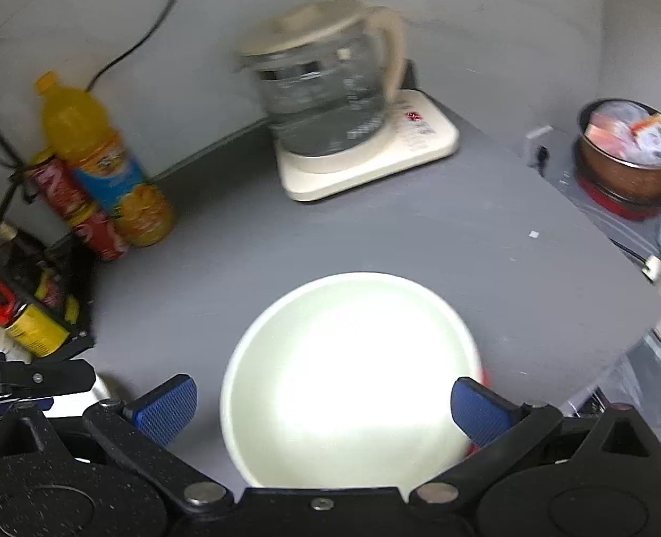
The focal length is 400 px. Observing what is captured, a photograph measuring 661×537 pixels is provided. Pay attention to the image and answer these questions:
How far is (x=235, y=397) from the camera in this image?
23.9 centimetres

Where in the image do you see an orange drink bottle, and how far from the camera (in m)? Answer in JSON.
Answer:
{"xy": [104, 156], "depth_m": 0.420}

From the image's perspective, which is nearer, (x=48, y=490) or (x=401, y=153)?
(x=48, y=490)

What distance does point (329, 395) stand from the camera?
271 millimetres

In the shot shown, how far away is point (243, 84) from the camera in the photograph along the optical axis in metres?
0.52

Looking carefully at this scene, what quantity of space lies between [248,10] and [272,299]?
15.32 inches

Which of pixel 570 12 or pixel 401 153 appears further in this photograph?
pixel 570 12

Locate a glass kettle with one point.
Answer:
[328,93]

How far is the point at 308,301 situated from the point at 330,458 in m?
0.11

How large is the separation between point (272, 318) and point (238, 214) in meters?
0.29

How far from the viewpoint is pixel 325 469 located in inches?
9.61

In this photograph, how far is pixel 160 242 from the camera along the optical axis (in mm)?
533

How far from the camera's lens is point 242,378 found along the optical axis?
0.25 metres

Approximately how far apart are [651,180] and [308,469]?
73.2cm

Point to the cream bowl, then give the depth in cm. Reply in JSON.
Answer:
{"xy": [349, 380], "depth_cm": 27.2}

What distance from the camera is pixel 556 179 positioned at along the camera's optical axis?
2.377ft

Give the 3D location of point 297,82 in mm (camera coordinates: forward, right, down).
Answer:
(373, -33, -191)

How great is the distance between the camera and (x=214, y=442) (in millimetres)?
330

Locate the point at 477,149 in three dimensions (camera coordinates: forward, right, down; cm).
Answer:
(46.7, 18.9, -15.4)

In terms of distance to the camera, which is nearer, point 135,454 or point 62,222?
point 135,454
